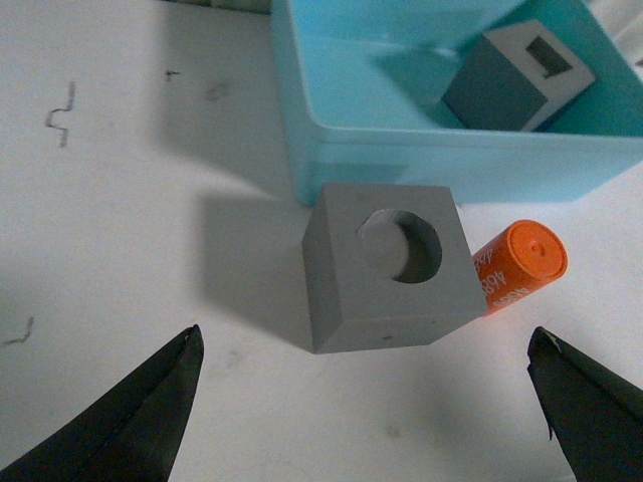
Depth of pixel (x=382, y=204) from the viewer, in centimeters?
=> 24.5 cm.
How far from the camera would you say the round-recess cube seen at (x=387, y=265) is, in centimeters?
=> 23.7 cm.
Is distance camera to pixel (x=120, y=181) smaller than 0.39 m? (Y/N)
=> Y.
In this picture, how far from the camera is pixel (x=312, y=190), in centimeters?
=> 30.6 cm.
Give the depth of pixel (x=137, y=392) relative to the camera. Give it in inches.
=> 2.9 in.
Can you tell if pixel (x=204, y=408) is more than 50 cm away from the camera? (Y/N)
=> N.
